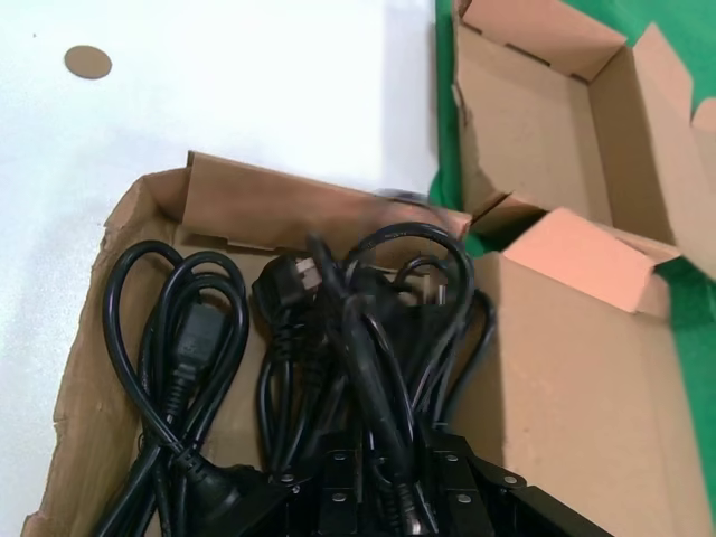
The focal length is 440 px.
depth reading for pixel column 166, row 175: 23 cm
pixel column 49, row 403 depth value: 22 cm
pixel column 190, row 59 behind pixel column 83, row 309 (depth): 11 cm
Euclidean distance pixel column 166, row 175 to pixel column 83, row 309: 8 cm
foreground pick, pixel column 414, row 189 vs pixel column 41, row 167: pixel column 41, row 167
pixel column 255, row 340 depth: 26 cm
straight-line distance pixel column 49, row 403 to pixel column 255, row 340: 11 cm
